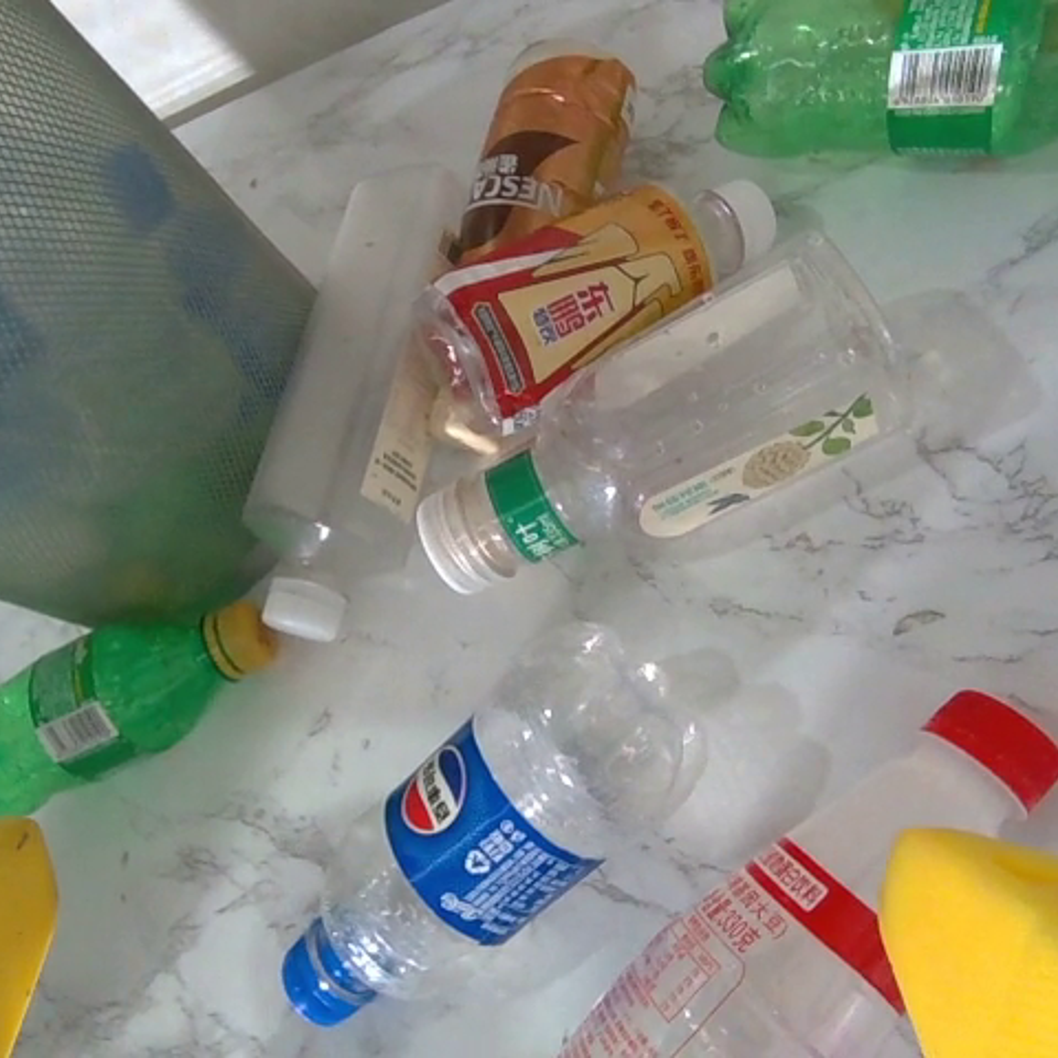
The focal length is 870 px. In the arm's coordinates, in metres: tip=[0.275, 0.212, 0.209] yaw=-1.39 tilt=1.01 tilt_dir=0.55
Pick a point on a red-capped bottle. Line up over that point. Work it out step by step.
Red-capped bottle: at (816, 926)
Spot straight below the gripper: (778, 936)
Gap right in the image ≈ 0.008 m
Gap up in the image ≈ 0.002 m
Image right, in the arm's axes = (cos(yaw), sin(yaw)) = (cos(-1.39), sin(-1.39)) = (0.180, -0.984)
Image up, in the arm's axes = (-sin(yaw), cos(yaw)) = (0.984, 0.180)
Move = gap right × image right + gap up × image up = 0.008 × (0.180, -0.984) + 0.002 × (0.984, 0.180) = (0.003, -0.008) m
New position = tip + move = (0.275, 0.212) + (0.003, -0.008) = (0.278, 0.204) m
Distance to move = √(0.003² + (-0.008)²) = 0.009 m
Lined up already (within 0.02 m)? 0.009 < 0.02, so yes
